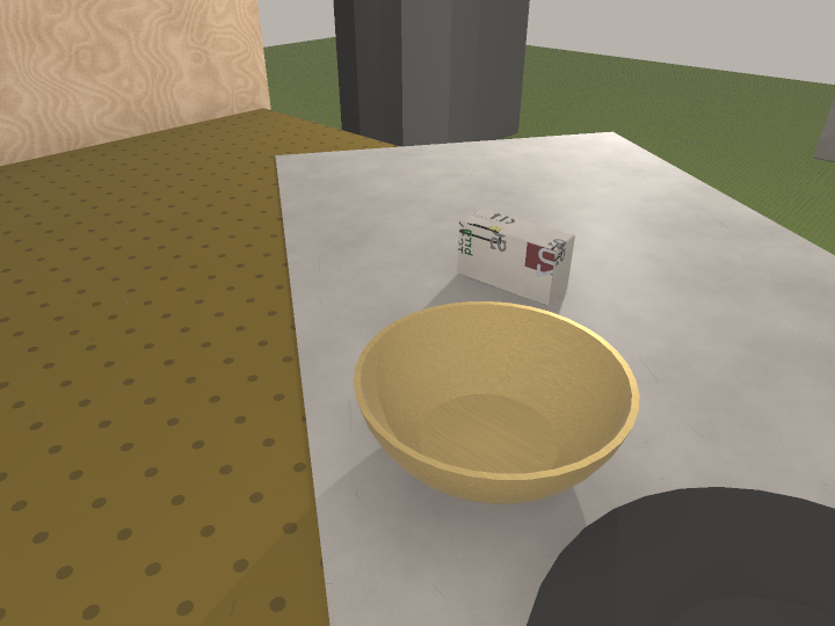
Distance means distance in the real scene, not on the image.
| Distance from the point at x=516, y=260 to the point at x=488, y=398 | 12 cm |
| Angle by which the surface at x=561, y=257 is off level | 90° |
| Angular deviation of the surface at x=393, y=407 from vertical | 41° |
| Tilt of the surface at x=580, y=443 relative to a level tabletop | 45° |
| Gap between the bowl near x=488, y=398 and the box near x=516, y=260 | 8 cm |
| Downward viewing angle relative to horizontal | 32° |
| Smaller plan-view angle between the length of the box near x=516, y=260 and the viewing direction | 52° |
